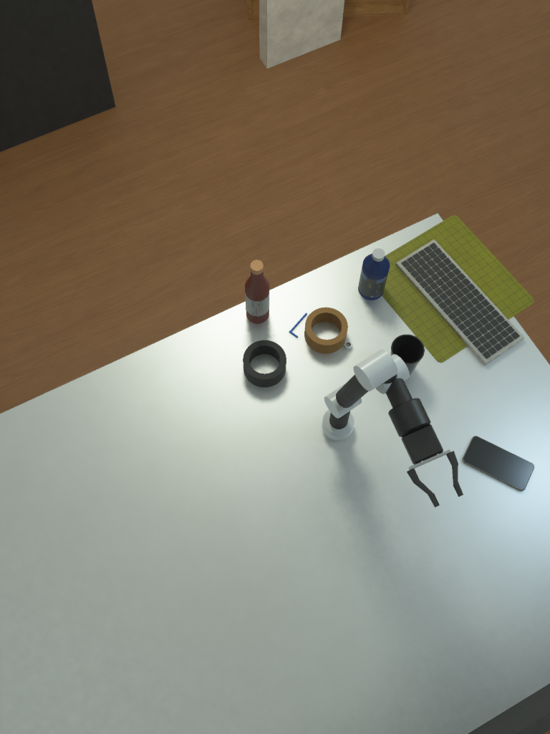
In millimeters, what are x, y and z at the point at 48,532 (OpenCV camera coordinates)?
(-515, 377, 1953)

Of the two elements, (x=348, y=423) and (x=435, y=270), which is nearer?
(x=348, y=423)

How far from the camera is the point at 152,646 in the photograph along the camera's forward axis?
1.850 meters

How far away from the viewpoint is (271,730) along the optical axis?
1.782 meters

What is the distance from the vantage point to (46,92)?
3346mm

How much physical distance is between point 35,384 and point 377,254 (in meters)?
1.507

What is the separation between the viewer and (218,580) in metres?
1.912

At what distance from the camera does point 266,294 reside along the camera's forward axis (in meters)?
2.074

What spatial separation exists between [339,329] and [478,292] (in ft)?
1.230

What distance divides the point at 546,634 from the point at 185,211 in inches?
84.24

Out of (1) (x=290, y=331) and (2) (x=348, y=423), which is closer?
(2) (x=348, y=423)

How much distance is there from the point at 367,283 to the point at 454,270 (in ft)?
0.838

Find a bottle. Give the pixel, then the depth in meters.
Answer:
[257,294], 2.059 meters

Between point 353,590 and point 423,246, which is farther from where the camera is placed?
point 423,246

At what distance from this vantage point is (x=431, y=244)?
2.273 metres

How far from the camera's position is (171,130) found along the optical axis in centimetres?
354.6

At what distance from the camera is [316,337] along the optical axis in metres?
2.119

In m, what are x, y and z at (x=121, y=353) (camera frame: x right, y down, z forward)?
(-0.556, -0.048, 3.109)
